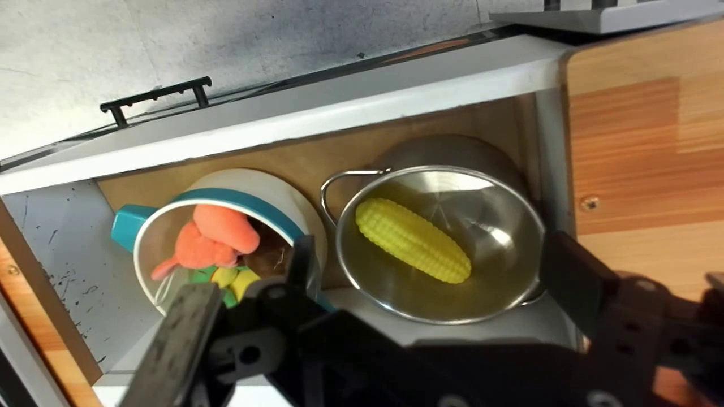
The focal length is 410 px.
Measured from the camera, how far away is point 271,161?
296mm

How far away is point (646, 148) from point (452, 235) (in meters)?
0.14

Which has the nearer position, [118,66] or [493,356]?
[493,356]

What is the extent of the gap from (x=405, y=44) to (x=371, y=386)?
2.281 ft

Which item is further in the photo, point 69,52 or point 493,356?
point 69,52

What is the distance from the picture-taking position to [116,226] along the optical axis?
0.904ft

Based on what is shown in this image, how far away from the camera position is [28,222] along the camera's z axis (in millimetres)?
277

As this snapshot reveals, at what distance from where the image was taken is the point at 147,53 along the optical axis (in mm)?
806

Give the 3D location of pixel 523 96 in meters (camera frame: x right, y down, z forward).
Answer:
(0.092, -0.061, 0.235)

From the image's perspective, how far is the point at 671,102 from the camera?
152 millimetres

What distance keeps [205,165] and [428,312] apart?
0.630 feet

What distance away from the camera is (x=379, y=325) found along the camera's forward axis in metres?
0.29

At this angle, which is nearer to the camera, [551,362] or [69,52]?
[551,362]

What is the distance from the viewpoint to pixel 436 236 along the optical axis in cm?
27.5

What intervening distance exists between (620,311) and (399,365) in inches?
2.17

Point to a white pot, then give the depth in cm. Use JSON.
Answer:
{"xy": [277, 191], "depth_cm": 27.6}

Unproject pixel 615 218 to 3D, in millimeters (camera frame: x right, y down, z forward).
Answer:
(106, 6, 172)

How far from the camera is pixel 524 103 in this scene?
236 millimetres
